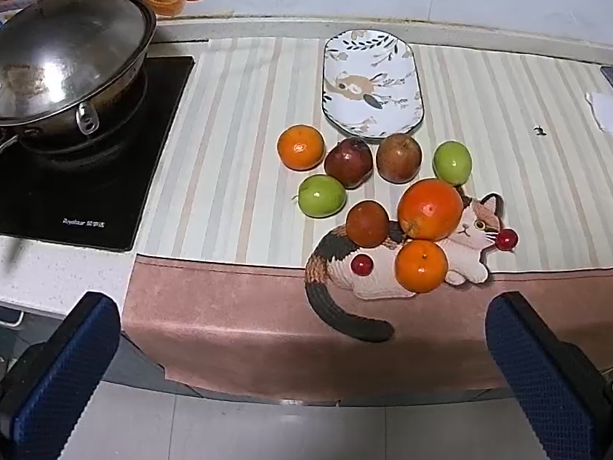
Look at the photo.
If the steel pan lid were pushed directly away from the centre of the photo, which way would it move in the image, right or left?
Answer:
Left.
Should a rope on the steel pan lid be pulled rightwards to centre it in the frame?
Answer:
Yes.
